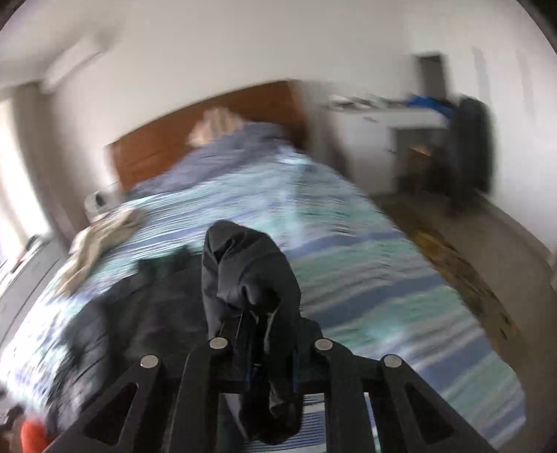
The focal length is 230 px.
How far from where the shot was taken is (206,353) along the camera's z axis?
69 mm

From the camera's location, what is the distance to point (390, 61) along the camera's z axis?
157.8 centimetres

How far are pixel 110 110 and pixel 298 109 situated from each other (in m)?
1.763

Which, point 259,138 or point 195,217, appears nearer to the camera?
point 195,217

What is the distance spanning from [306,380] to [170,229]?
0.951m

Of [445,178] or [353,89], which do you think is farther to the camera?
[353,89]

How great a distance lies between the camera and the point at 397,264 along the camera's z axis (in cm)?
46.6

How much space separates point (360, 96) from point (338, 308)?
2.051 meters

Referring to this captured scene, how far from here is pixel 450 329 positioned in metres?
0.282

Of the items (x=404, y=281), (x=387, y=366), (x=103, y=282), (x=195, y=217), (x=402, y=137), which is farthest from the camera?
(x=402, y=137)

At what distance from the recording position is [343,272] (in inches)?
18.73

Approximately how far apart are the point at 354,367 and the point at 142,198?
178.3 cm

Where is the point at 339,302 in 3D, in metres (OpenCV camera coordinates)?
(0.119, 0.145, 0.407)

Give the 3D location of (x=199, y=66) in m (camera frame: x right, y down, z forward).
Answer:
(-0.646, -1.366, 1.474)

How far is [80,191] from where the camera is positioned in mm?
1750

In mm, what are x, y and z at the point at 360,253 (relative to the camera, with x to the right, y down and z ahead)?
(201, 65, 523)

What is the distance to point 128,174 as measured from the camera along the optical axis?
1717 millimetres

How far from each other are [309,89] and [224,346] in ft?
6.811

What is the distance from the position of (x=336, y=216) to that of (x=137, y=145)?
1848 millimetres

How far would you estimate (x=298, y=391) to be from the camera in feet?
0.208

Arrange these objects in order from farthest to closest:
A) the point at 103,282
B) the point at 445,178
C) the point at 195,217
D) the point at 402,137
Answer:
the point at 402,137 → the point at 445,178 → the point at 195,217 → the point at 103,282

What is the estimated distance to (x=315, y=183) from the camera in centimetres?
99.7

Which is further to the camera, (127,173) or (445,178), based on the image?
(127,173)
